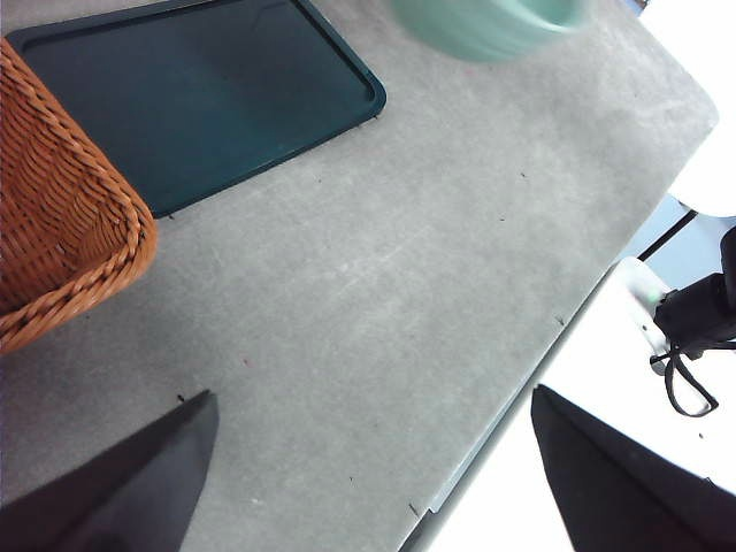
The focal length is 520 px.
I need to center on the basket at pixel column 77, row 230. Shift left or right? left
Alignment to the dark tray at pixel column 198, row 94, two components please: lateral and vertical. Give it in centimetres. 13.7 cm left, 6.1 cm up
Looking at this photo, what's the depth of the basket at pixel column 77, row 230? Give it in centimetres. 29.4 cm
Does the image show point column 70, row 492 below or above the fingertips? below
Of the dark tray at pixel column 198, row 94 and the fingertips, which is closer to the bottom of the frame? the fingertips
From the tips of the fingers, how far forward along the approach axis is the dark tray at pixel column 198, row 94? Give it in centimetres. 32.0 cm
